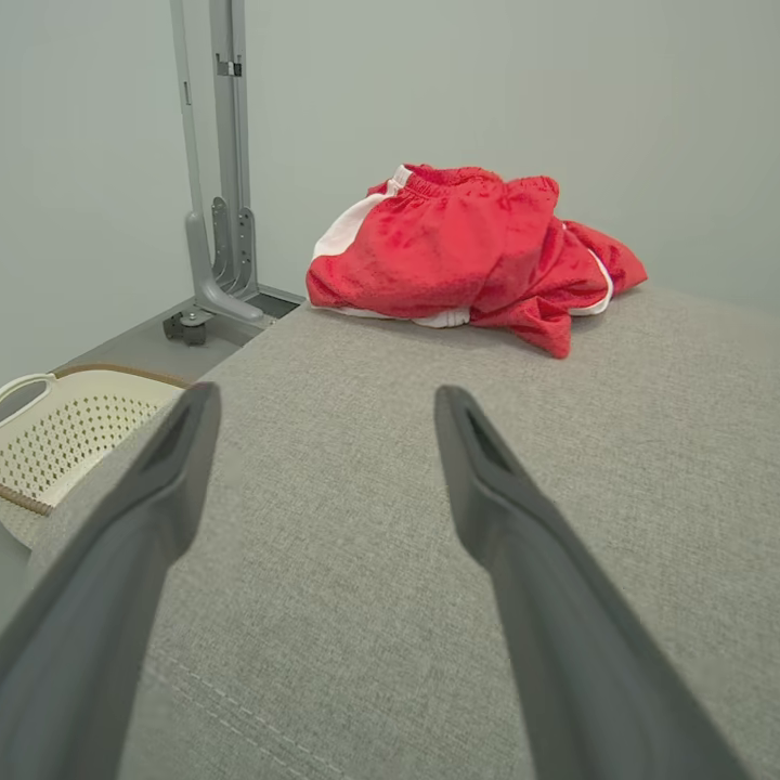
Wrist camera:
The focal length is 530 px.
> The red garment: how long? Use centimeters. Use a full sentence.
A ruler laid along the red garment would read about 25.9 centimetres.
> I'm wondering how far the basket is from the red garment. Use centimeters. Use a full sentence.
Taking depth into account, the red garment and the basket are 60.8 centimetres apart.
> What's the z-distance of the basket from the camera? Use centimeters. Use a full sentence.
From the lens, the basket is about 73.5 centimetres away.
